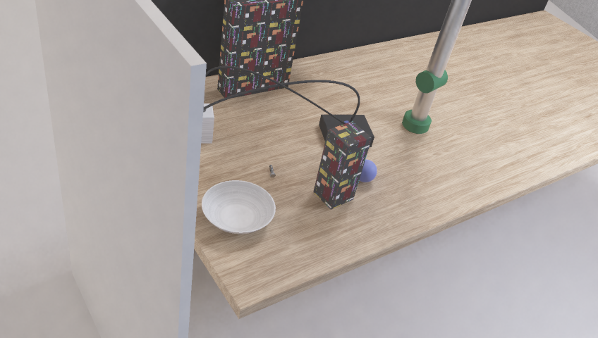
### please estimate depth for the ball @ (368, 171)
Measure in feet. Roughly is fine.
The ball @ (368, 171) sits about 5 ft away.

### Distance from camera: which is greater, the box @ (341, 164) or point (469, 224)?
Probably point (469, 224).

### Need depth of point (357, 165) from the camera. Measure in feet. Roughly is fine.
About 4 ft from the camera.

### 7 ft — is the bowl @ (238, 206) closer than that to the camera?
Yes

